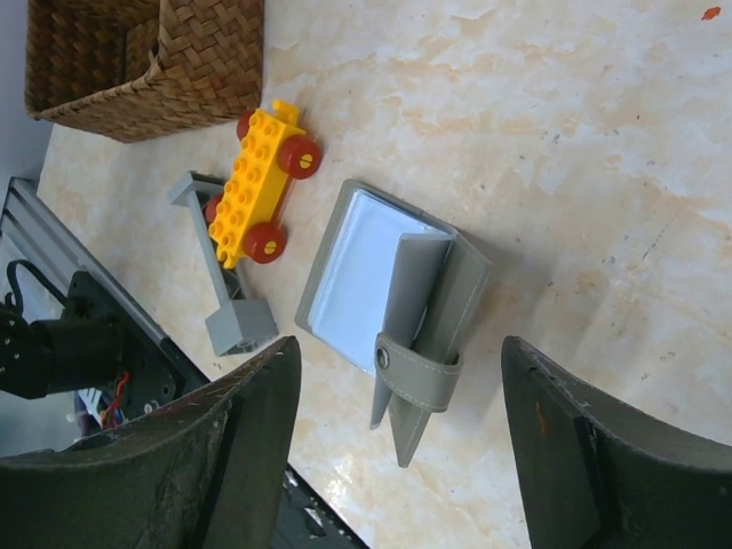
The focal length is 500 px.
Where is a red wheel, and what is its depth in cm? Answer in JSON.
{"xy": [297, 154], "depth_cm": 31.5}
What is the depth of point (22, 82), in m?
0.555
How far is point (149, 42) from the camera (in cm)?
44.0
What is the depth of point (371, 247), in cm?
29.3
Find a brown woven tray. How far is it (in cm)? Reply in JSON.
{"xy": [122, 46], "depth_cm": 45.8}
